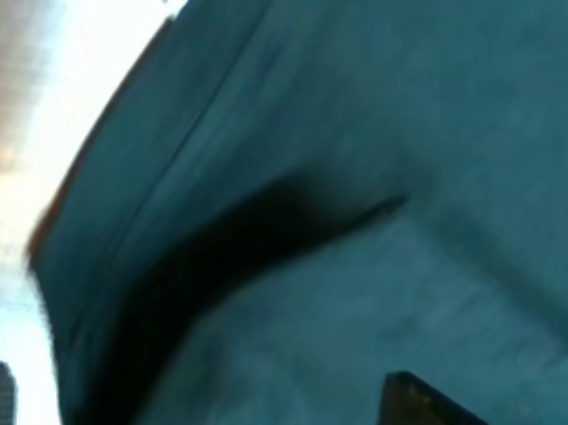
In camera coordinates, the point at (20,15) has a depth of 11.8 centimeters.
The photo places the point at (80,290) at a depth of 14.2 centimeters.
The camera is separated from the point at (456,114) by 18.3 centimeters.
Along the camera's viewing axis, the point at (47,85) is 12.5 centimeters out.
